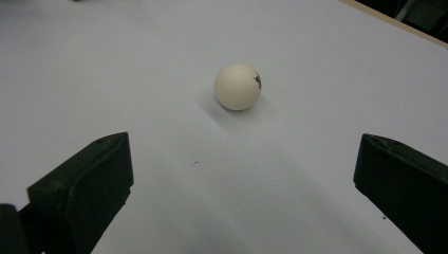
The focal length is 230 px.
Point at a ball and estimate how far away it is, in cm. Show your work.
Pixel: (238, 86)
Edge pixels: (238, 62), (238, 110)
Size in the image = 110 − 62 = 48 px
Actual size ≈ 3.9 cm
Depth = focal length × actual size / size in the image = 230 × 3.9 / 48 = 18.7 cm
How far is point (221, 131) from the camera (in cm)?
18.8
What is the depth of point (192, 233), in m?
0.139
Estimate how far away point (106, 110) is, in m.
0.187
